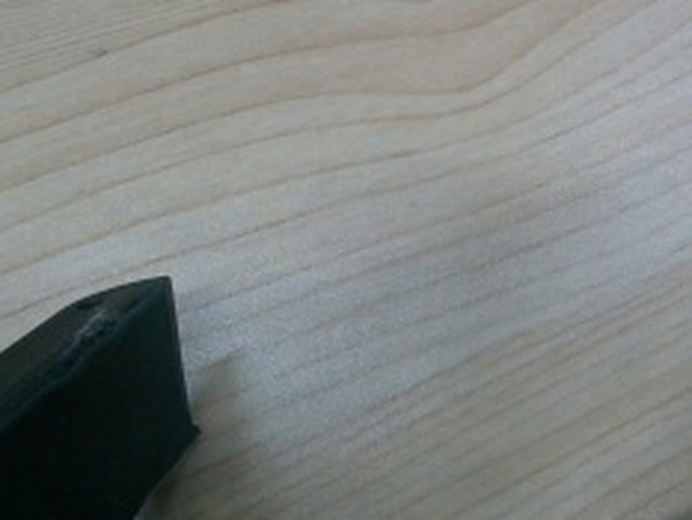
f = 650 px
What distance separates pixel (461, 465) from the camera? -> 91 millimetres
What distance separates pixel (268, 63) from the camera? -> 130 millimetres
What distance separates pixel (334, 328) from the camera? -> 104 millimetres
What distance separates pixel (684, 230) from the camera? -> 103 millimetres
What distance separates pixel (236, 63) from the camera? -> 131 millimetres
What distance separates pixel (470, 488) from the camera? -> 90 millimetres
